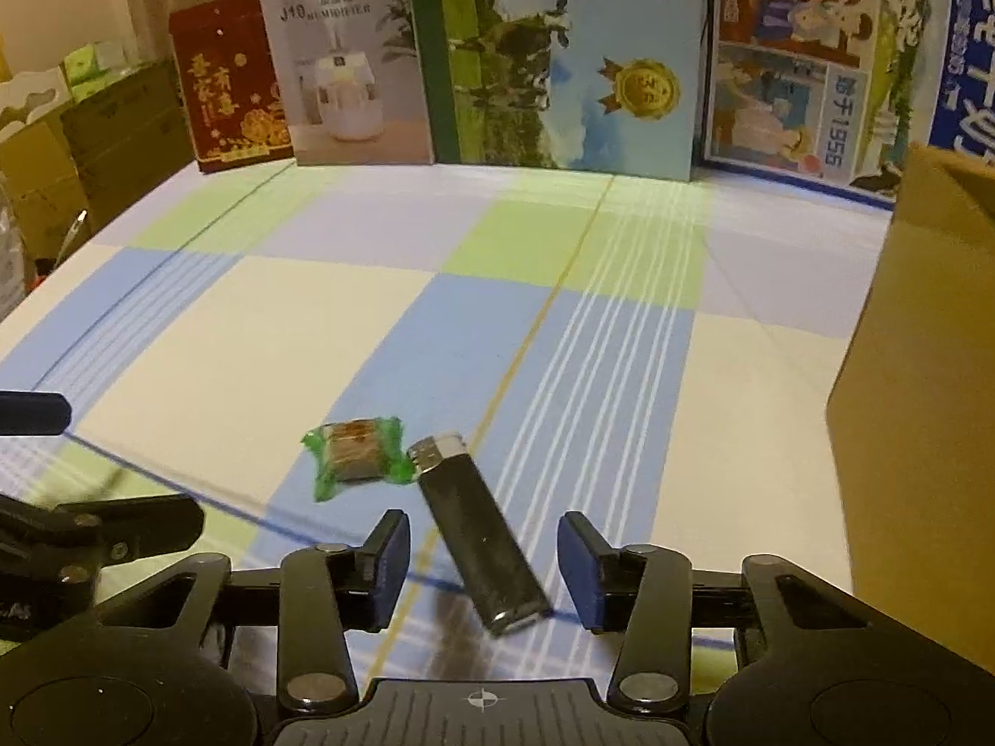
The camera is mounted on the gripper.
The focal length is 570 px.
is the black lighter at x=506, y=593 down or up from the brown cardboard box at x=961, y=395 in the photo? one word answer Down
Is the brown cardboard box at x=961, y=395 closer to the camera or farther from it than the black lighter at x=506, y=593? Closer
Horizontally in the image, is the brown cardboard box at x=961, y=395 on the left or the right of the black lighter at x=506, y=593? Right
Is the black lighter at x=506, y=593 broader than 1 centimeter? Yes
